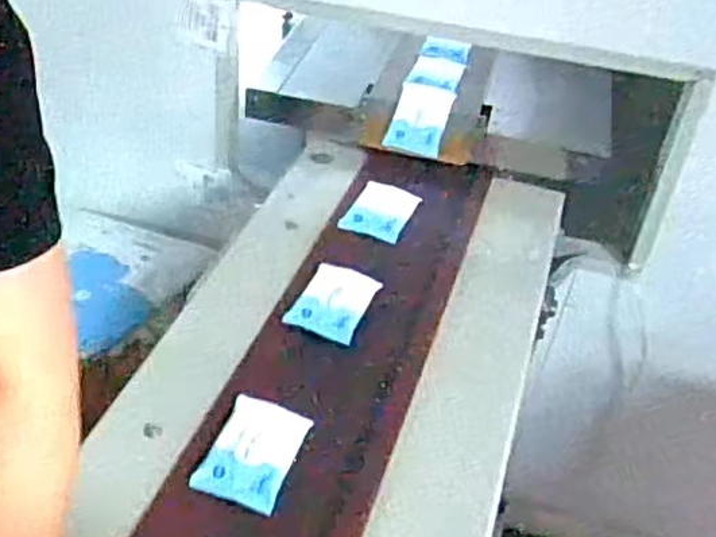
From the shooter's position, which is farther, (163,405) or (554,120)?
(554,120)

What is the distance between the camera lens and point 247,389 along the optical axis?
3.389 ft

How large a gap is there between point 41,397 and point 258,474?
377 millimetres

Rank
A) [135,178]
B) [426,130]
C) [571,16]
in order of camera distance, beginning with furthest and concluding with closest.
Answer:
[135,178] → [426,130] → [571,16]

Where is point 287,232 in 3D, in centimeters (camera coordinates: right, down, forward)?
(-12.0, -6.0, 142.9)

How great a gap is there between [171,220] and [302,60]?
1.572 feet

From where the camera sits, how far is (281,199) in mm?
1585

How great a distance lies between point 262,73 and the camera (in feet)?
6.329

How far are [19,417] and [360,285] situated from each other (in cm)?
80.5

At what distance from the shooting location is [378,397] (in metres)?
1.075

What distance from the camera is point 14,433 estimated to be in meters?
0.581

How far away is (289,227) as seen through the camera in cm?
141.8

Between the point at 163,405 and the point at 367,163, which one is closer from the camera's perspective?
the point at 163,405

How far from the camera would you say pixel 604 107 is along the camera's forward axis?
5.604ft

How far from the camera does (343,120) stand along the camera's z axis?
1.803 metres

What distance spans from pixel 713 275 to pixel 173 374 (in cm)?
61.3

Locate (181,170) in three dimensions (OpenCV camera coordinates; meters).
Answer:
(-0.409, -0.226, 1.938)

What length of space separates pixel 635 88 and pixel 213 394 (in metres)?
0.988

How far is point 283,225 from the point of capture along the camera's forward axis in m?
1.431

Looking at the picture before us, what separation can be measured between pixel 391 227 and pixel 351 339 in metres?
0.324

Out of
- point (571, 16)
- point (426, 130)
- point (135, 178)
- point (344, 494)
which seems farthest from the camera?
point (135, 178)

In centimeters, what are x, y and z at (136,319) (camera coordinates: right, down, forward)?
(-44.8, 10.2, 168.2)
